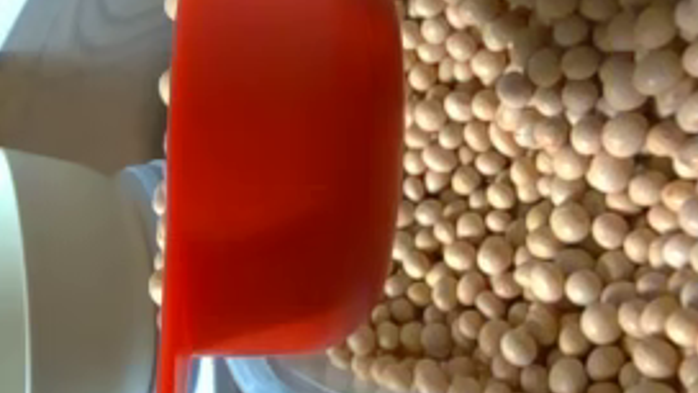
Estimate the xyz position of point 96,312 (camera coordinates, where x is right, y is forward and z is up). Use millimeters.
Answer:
(-108, 344, -49)

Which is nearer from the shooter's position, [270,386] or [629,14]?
[629,14]

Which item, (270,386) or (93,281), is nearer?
(270,386)

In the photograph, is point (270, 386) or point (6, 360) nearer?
point (270, 386)

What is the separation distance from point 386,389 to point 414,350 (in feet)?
0.034

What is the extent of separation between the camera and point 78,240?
0.349 metres

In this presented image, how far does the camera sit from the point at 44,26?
0.805m

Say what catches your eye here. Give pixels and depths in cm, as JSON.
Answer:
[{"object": "red cup", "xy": [278, 150], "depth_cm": 9.9}]

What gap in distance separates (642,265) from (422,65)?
61mm

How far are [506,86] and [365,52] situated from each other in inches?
2.53

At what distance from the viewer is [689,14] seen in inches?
5.26

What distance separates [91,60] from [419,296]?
1.717ft

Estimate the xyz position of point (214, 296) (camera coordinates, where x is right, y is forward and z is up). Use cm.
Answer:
(-1.6, 9.6, -1.2)

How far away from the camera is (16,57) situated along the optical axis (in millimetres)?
982

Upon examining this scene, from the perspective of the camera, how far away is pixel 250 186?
0.098 metres

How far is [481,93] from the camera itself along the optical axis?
0.176 meters

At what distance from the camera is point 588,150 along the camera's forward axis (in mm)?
153

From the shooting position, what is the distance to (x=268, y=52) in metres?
0.101
